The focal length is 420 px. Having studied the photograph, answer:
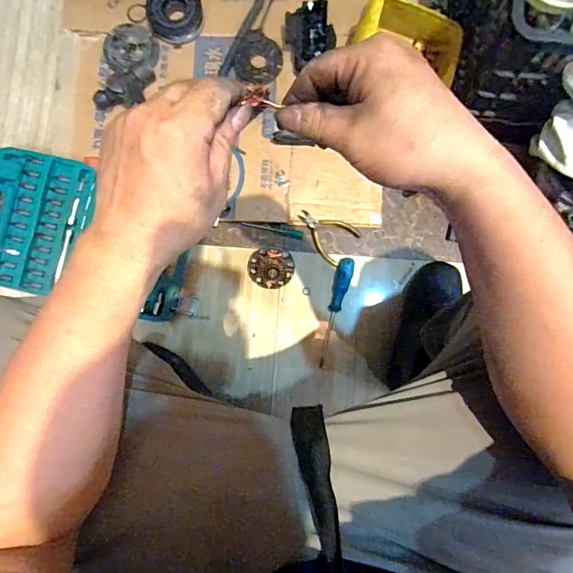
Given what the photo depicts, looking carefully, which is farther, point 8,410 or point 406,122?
point 8,410

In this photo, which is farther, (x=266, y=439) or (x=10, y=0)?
(x=10, y=0)

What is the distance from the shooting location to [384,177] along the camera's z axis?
9.70 inches

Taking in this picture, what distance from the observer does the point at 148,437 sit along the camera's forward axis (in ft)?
1.181

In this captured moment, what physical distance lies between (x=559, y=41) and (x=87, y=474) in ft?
2.279

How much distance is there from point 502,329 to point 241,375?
55.7 cm

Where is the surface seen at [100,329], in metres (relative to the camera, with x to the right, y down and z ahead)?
(-0.114, 0.026, 0.262)

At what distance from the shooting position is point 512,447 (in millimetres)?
341

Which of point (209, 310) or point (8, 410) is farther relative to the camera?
point (209, 310)

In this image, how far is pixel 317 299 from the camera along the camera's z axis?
31.11 inches

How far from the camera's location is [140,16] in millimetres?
850

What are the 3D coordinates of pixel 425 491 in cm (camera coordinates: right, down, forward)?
(11.6, 17.0, 35.4)

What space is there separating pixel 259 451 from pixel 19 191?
2.345ft

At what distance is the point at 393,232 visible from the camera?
0.785 meters

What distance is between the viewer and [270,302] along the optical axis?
0.782m

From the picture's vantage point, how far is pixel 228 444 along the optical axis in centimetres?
37.4

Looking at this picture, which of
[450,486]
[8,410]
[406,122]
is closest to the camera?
[406,122]

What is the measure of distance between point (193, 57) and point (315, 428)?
0.755 m

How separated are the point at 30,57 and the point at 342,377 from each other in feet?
2.875

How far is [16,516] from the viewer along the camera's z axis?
0.260 m

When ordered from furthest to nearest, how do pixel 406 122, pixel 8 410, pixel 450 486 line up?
1. pixel 450 486
2. pixel 8 410
3. pixel 406 122

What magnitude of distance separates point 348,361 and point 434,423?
0.405 meters

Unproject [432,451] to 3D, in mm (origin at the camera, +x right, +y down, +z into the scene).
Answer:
(123, 138, 355)
